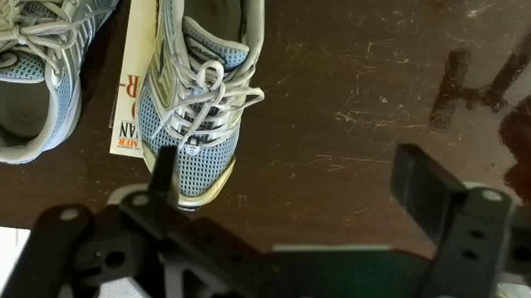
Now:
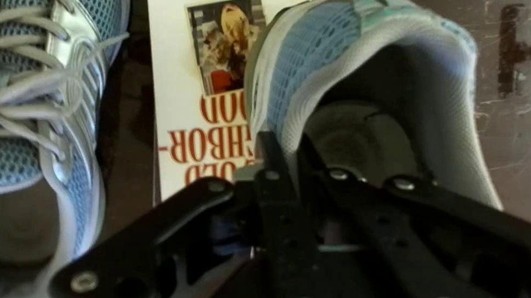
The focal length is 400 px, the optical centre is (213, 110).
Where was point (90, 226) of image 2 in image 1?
[67, 122]
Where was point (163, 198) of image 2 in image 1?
[114, 120]
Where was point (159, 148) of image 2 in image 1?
[120, 84]
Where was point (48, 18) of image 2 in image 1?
out of view
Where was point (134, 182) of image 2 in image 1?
[103, 106]
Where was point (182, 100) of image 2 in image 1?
[141, 58]
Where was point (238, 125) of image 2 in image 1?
hidden
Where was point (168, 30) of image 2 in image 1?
[141, 11]
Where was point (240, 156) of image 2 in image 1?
hidden
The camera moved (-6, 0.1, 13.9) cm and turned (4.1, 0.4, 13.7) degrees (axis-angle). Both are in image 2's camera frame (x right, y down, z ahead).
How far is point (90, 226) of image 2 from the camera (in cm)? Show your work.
Match in image 1: (67, 122)
Lens distortion: small
Without the rotation = (67, 122) rotated by (-4.1, -0.4, -13.7) degrees = (73, 186)
Parallax in y = 186 - 226 = -40 px
Pixels from centre = 186 - 110 = 76 px
Depth = (focal length × move down - pixels from centre × move ahead) / parallax = (400 × 0.1 - 76 × 13.9) / (-40) = (40 - 1056.4) / (-40) = -1016.4 / (-40) = 25.4 cm
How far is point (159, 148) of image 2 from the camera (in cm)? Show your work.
Match in image 1: (120, 84)
Lens distortion: small
Without the rotation = (120, 84) rotated by (-4.1, -0.4, -13.7) degrees = (117, 135)
Parallax in x = 117 - 159 = -42 px
Pixels from centre = 117 - 213 = -96 px
Depth = (focal length × move right - pixels from centre × move ahead) / parallax = (400 × (-6) - (-96) × 13.9) / (-42) = (-2400 - (-1334.4)) / (-42) = -1065.6 / (-42) = 25.4 cm
